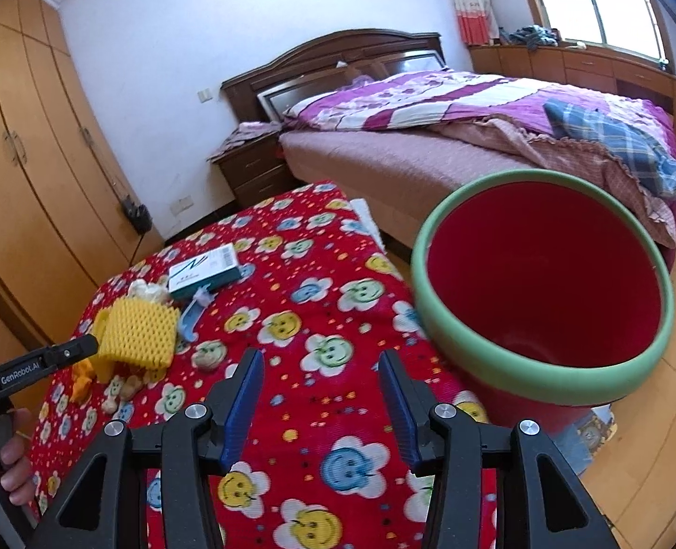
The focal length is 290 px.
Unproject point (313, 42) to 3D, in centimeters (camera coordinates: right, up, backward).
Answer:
(-16.3, 177.4, -168.9)

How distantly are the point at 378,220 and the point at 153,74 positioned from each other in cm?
187.2

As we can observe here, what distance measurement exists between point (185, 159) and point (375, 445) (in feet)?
7.069

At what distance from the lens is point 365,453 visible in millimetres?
138

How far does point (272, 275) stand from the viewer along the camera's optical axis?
0.306m

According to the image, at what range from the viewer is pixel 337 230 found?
33.0 centimetres

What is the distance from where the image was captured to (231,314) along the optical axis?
0.906 feet

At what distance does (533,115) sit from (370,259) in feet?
2.452

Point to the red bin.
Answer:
(542, 358)

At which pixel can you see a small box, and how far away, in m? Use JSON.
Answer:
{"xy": [206, 271], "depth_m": 0.312}

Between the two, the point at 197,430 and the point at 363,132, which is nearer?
the point at 197,430

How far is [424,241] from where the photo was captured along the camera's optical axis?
0.237 meters

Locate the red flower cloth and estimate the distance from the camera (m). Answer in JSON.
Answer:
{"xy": [321, 410], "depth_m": 0.168}

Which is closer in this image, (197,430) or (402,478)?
(197,430)

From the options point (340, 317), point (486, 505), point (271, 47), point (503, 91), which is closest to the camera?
point (486, 505)

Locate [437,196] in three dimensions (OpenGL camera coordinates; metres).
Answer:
(0.250, 0.194, -0.681)

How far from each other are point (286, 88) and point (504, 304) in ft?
6.715

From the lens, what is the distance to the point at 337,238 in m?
0.316

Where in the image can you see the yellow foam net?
(138, 335)

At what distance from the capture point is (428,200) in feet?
2.389

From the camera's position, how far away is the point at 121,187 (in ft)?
4.665
